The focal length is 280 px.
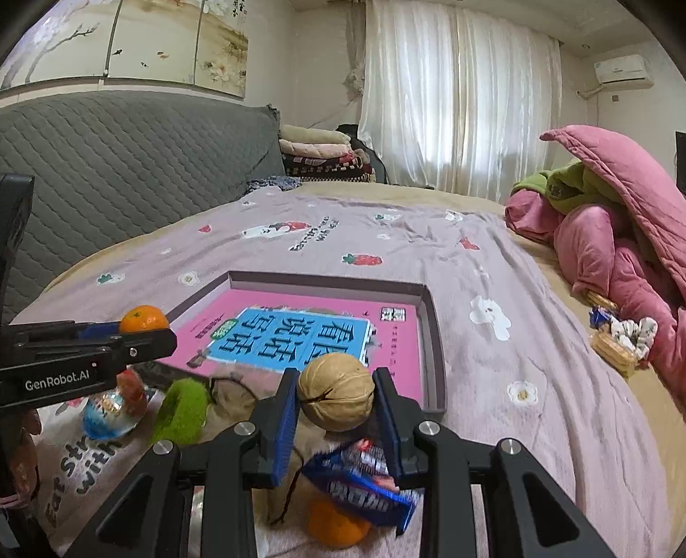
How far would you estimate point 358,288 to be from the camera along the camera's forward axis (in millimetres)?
386

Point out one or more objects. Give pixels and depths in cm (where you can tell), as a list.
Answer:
- foil-wrapped egg toy (114, 406): 14.5 cm
- pink quilt (630, 245)
- walnut (335, 391): 9.4 cm
- blue snack wrapper (363, 481): 11.5 cm

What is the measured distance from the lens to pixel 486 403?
20.8 centimetres

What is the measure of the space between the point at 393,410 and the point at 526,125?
3.208 meters

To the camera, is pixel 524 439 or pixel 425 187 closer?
pixel 524 439

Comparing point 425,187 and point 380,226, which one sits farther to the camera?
point 425,187

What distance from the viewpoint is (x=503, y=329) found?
1.032ft

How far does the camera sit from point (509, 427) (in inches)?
7.16

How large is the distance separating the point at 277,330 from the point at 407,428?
0.843 ft

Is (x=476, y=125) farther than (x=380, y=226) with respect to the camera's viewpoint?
Yes

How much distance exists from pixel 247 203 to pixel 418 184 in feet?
6.854

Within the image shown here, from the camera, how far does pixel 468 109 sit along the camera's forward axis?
7.059 ft

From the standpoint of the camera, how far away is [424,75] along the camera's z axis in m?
2.123

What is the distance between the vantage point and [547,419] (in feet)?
0.590

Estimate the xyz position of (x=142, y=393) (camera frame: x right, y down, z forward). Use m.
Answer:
(-0.176, 0.095, 0.179)

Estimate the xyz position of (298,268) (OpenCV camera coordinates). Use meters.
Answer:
(-0.078, -0.018, 0.486)

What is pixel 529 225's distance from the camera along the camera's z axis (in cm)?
76.1

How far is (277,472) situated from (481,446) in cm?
5.9
